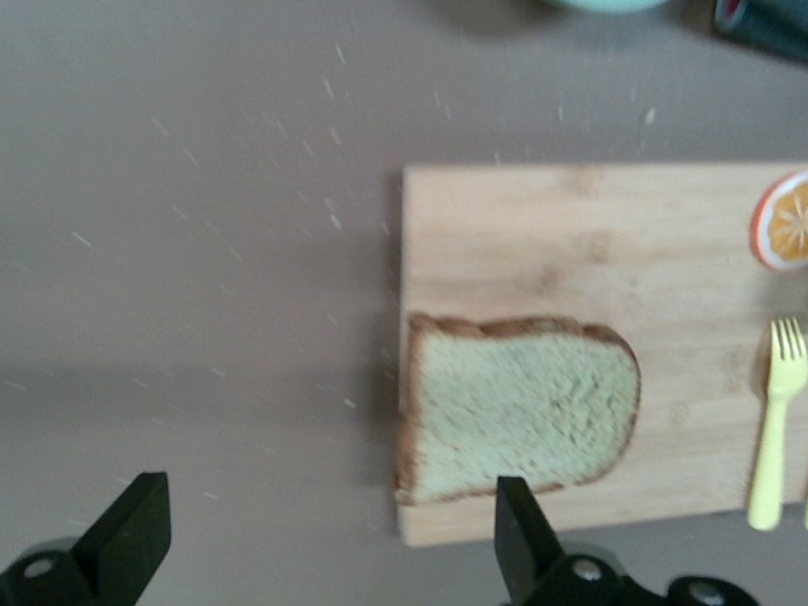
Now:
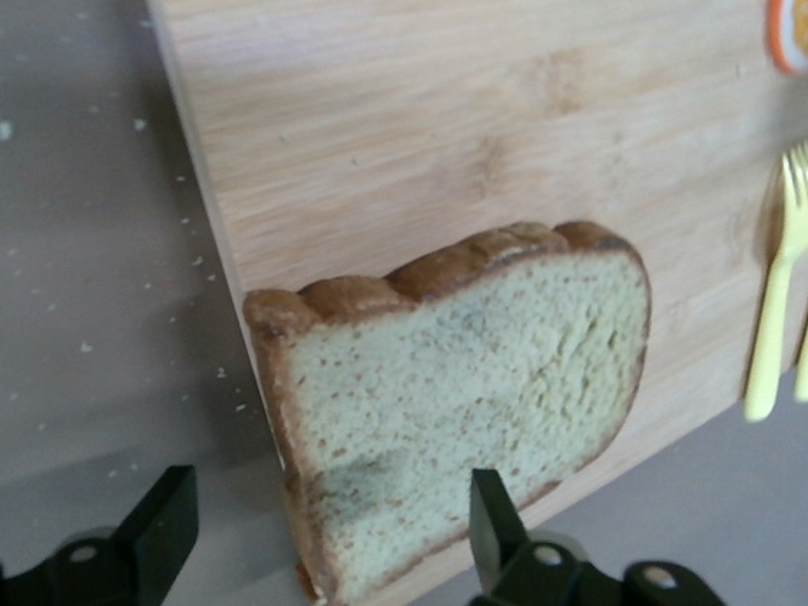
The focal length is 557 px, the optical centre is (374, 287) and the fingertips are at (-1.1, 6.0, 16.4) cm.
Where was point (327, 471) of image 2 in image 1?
[424, 411]
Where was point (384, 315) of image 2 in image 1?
[470, 337]
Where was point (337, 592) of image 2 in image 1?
[411, 489]
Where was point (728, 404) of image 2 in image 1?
[732, 506]
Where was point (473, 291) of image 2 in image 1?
[520, 340]
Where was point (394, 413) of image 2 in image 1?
[466, 393]
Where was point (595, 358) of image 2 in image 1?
[596, 408]
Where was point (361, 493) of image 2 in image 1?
[439, 433]
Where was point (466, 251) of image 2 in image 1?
[523, 320]
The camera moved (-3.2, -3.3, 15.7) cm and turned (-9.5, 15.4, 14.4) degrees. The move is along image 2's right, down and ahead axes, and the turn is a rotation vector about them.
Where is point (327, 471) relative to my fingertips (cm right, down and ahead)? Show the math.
Same point in image 1: (424, 411)
Lens distortion: small
Corrected for the turn = (424, 411) rotated by (9.5, -15.4, -14.4) degrees = (292, 320)
Parallax in y = 320 - 471 = -151 px
Pixels from centre = 320 - 287 = 33 px
Depth = (focal length * move down - pixels from centre * move ahead) / parallax = (557 * (-3.3) - 33 * 15.7) / (-151) = (-1838.1 - 518.1) / (-151) = -2356.2 / (-151) = 15.6 cm
Right of the camera = (x - centre x) * depth / focal length = (327 - 374) * 15.6 / 557 = -1.3 cm
Down from the camera = (y - centre y) * depth / focal length = (471 - 287) * 15.6 / 557 = 5.2 cm
From the fingertips = (right, down, depth) - fingertips = (-1.3, 5.2, 15.6) - (-1.1, 6.0, 16.4) = (-0.2, -0.8, -0.8) cm
Between the fingers? yes
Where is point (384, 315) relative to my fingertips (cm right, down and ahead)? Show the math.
Same point in image 1: (470, 337)
Lens distortion: small
Corrected for the turn = (470, 337) rotated by (9.5, -15.4, -14.4) degrees = (318, 238)
Parallax in y = 238 - 315 = -77 px
Pixels from centre = 238 - 287 = -49 px
Depth = (focal length * move down - pixels from centre * move ahead) / parallax = (557 * (-3.3) - (-49) * 15.7) / (-77) = (-1838.1 - (-769.3)) / (-77) = -1068.8 / (-77) = 13.9 cm
Right of the camera = (x - centre x) * depth / focal length = (384 - 374) * 13.9 / 557 = 0.2 cm
Down from the camera = (y - centre y) * depth / focal length = (315 - 287) * 13.9 / 557 = 0.7 cm
From the fingertips = (right, down, depth) - fingertips = (0.2, 0.7, 13.9) - (-1.1, 6.0, 16.4) = (1.3, -5.3, -2.5) cm
Between the fingers? no
